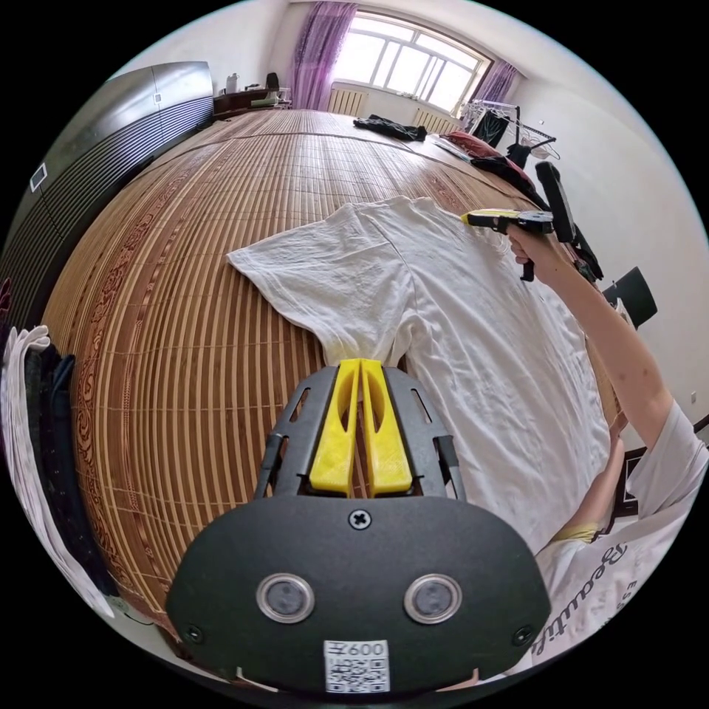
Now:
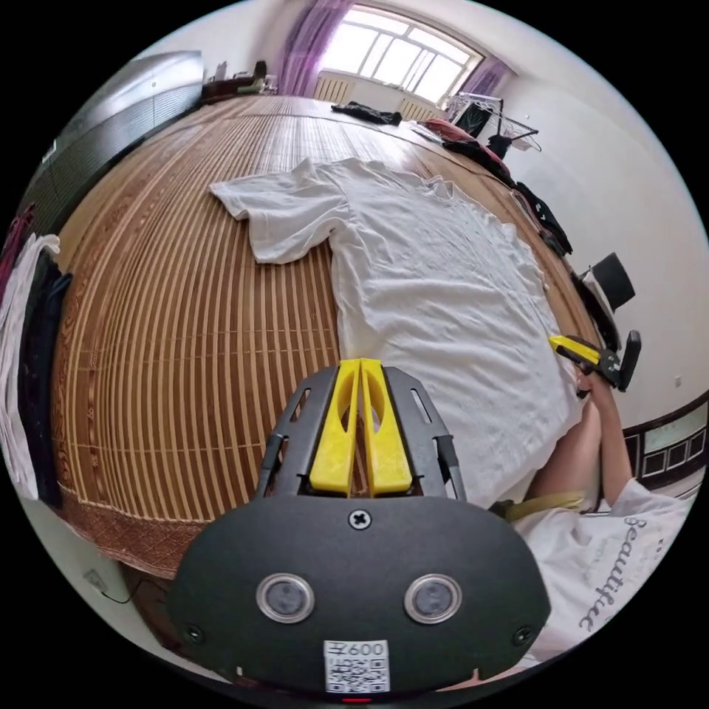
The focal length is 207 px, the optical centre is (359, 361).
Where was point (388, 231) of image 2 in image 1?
[455, 312]
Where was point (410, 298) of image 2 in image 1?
[482, 409]
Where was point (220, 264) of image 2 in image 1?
[270, 395]
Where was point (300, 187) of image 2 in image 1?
[346, 252]
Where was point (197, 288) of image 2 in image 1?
[248, 434]
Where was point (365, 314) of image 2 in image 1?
hidden
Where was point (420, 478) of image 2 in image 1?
on the gripper
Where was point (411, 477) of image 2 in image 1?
on the gripper
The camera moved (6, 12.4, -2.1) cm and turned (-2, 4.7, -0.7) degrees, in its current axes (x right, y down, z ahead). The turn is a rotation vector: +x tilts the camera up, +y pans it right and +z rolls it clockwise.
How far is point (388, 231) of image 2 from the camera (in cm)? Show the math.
Match in image 1: (455, 312)
Lens distortion: too large to triangulate
Depth ≈ 27.3 cm
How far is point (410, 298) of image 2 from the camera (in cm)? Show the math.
Match in image 1: (482, 409)
Lens distortion: too large to triangulate
Depth ≈ 24.0 cm
